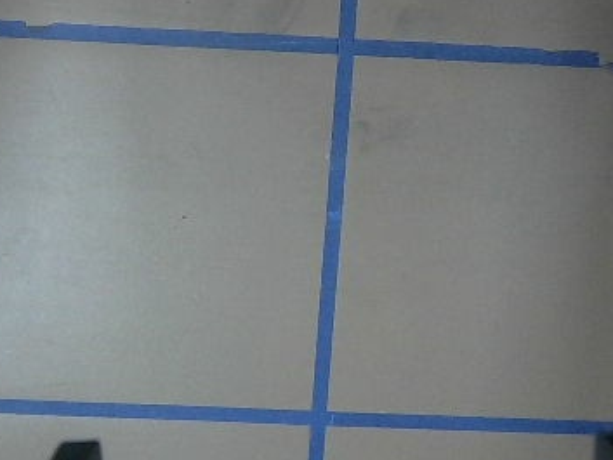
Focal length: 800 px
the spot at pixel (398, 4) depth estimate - 46.5 cm
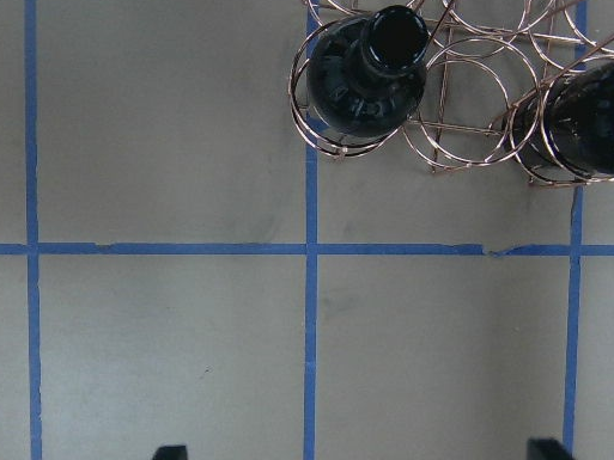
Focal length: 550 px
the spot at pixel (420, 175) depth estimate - 48.7 cm
